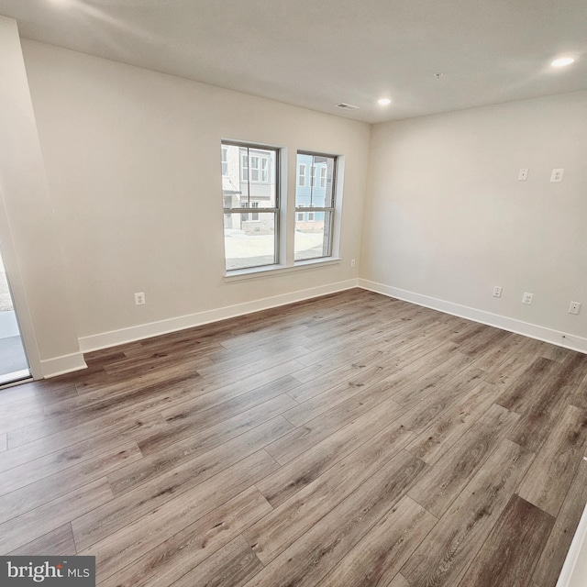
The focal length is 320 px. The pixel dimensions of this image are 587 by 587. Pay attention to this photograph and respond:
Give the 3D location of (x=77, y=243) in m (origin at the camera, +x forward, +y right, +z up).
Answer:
(2.65, -1.80, 0.42)

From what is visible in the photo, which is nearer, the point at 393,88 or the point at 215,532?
the point at 215,532

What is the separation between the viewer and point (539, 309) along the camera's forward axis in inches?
131

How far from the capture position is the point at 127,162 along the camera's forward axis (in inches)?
107

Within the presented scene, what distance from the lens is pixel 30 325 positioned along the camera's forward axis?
233 cm

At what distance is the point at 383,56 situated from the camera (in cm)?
224

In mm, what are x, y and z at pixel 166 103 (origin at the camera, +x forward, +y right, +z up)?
(2805, -1119, 1677)

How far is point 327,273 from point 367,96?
226 cm

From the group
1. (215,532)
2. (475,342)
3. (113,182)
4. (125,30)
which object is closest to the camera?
(215,532)

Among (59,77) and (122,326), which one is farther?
(122,326)

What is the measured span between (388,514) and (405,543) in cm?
13

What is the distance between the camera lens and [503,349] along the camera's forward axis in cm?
311

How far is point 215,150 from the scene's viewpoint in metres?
3.17

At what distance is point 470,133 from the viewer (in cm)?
353

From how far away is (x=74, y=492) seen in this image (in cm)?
155

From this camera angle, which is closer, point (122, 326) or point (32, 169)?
point (32, 169)

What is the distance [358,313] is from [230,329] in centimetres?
159

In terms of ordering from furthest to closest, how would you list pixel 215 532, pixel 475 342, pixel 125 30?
pixel 475 342, pixel 125 30, pixel 215 532

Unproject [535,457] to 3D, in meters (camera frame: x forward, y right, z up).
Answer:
(1.83, 1.39, -0.94)

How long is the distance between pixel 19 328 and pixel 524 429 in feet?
11.6

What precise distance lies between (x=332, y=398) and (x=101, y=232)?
2.36 metres

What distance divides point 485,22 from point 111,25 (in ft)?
7.23

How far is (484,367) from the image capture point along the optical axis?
2.78 metres
